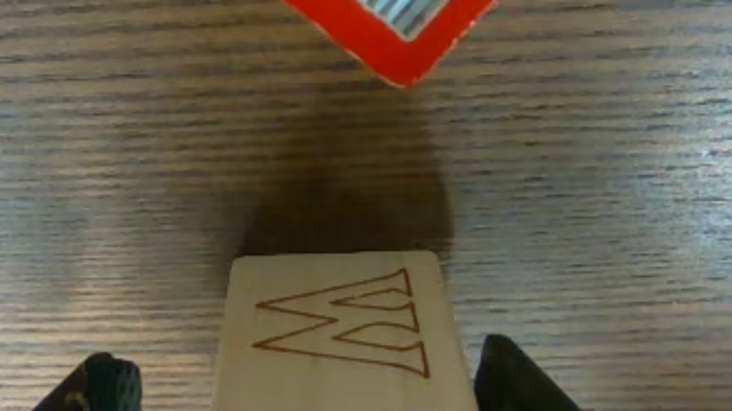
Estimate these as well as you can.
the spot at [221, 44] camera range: 8.8 cm
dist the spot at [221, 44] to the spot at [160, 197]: 2.5 cm
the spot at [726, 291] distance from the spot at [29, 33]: 10.7 cm
